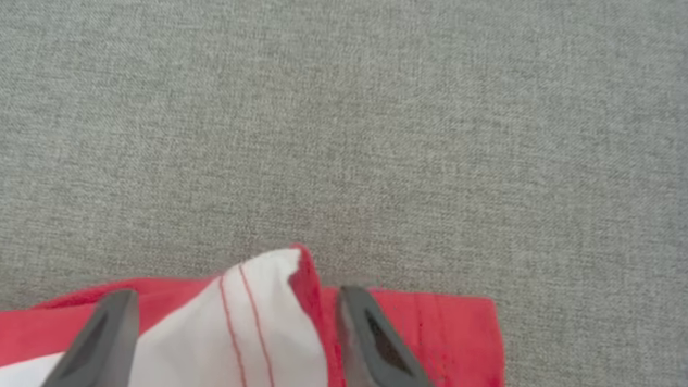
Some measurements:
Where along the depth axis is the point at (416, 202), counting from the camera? The range from the camera to the point at (416, 202) is 17 centimetres.
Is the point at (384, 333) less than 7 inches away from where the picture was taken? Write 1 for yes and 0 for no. 1
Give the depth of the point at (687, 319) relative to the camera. Along the camera's viewing axis, the point at (687, 319) is 17 centimetres out.
